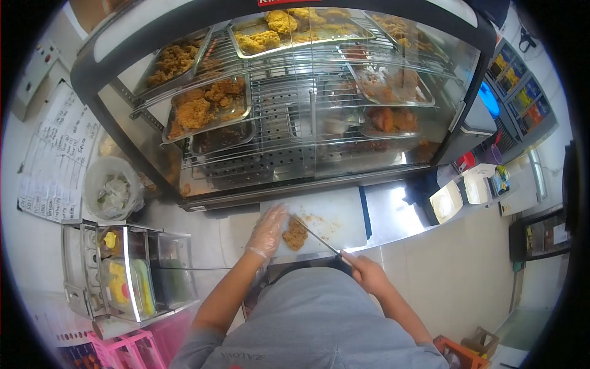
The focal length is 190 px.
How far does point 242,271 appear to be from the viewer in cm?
42.9

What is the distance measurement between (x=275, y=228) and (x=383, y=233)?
39.8cm

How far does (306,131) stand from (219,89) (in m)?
0.296

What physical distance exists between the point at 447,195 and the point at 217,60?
0.902 metres

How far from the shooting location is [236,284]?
1.293ft

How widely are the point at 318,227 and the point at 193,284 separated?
2.361 ft

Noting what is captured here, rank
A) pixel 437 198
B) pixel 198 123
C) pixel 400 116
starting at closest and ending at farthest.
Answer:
pixel 198 123, pixel 400 116, pixel 437 198

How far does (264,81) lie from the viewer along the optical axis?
0.642m

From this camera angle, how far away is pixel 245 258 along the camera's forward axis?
1.521 feet

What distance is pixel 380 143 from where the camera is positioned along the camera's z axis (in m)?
0.559

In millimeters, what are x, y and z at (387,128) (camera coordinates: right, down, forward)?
(305, -182, 508)

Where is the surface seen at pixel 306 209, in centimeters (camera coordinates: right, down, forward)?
(5.8, 7.2, 63.7)

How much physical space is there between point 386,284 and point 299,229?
0.322 metres

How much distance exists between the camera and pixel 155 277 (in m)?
0.599

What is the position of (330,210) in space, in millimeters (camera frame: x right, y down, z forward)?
(141, 76, 635)

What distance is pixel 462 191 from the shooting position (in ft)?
1.833

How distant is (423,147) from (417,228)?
306 mm

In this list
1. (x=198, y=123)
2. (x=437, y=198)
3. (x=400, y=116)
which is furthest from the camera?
(x=437, y=198)

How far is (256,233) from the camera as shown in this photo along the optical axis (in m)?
0.509

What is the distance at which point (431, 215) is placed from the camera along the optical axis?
56.7 cm

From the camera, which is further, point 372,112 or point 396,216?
point 396,216

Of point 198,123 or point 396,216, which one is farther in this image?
point 396,216
